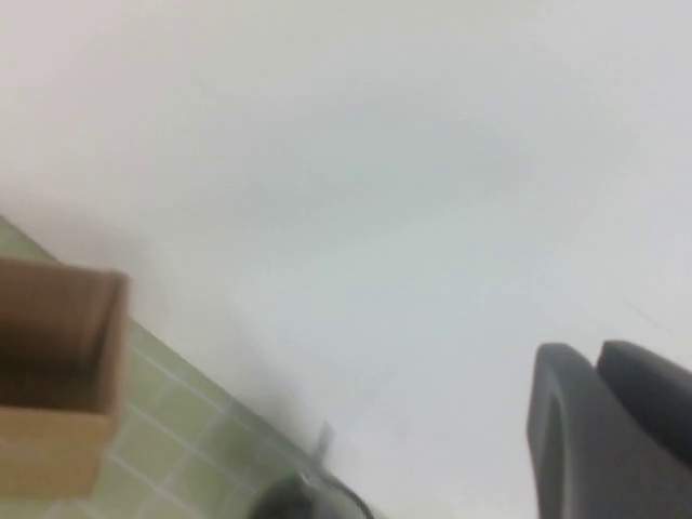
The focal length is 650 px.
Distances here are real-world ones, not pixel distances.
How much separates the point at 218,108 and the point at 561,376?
354mm

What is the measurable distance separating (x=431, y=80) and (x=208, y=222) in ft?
0.67

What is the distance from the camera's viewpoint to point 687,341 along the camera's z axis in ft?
1.16

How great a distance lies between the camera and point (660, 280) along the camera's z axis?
34.4cm

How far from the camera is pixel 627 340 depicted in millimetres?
369

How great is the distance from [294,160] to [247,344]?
0.18 m

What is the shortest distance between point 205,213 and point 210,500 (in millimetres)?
221

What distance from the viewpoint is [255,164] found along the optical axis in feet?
1.41

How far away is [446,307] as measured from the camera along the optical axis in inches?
16.29

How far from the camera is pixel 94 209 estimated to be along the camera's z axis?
531mm

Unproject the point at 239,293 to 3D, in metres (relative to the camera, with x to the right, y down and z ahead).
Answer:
(-0.080, 0.015, 0.500)

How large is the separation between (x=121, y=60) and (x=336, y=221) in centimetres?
18.3

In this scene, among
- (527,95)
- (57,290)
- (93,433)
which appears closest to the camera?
(527,95)

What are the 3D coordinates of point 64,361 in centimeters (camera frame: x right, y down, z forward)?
(-21.5, 6.8, 50.8)

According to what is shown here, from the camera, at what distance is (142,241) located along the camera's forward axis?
52.3 cm

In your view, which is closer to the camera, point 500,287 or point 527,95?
point 527,95

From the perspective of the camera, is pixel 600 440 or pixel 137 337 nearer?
pixel 600 440

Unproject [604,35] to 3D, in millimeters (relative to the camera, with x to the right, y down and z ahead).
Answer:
(118, -108, 300)

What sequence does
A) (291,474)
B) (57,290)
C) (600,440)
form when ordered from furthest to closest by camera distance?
(291,474) > (57,290) > (600,440)

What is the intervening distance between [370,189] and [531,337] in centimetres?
13.2

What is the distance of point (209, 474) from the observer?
52.3cm

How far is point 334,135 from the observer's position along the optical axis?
0.39 meters
